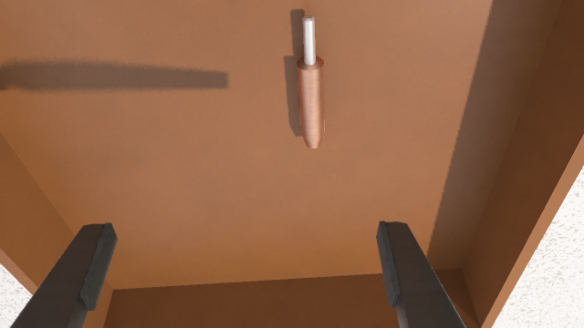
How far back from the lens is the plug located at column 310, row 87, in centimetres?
The plug located at column 310, row 87 sits about 16.6 centimetres away.

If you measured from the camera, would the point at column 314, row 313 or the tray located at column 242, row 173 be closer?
The tray located at column 242, row 173, by the look of it.

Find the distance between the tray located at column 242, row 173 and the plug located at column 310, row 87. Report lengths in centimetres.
Approximately 6.4 centimetres.

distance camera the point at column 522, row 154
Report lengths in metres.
The point at column 522, row 154 sits about 0.191 metres away.

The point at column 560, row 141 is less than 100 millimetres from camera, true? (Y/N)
N

